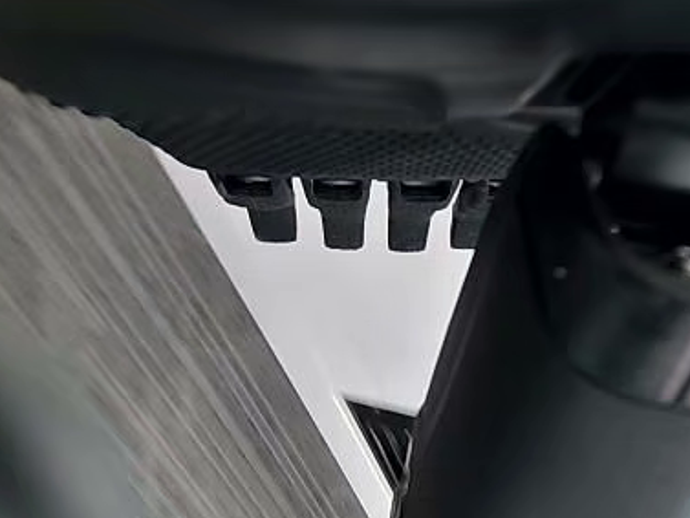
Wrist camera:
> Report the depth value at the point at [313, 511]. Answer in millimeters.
775 millimeters
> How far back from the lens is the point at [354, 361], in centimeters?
59 centimeters
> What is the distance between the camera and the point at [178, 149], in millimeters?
83 millimeters
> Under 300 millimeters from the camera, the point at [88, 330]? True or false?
False
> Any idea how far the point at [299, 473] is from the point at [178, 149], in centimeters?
76 centimeters
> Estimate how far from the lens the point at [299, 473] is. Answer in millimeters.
765 millimeters
